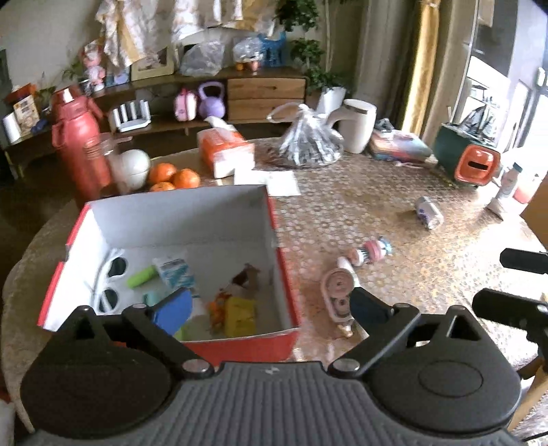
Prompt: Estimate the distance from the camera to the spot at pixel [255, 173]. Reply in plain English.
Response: I'd estimate 55.7 centimetres.

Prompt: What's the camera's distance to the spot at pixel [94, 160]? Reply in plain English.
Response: The spot at pixel [94, 160] sits about 32.7 centimetres away.

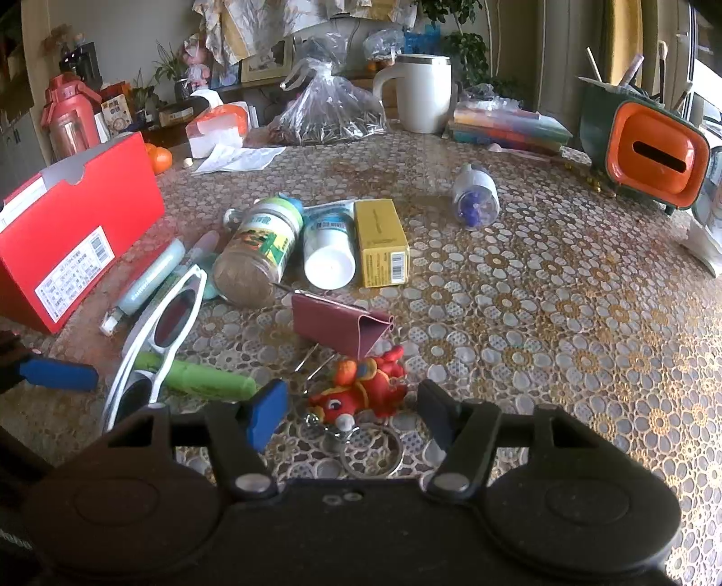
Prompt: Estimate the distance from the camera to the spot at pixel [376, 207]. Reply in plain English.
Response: I'd estimate 24.5 centimetres.

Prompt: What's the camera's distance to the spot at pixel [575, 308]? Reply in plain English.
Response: The spot at pixel [575, 308] sits about 20.3 centimetres away.

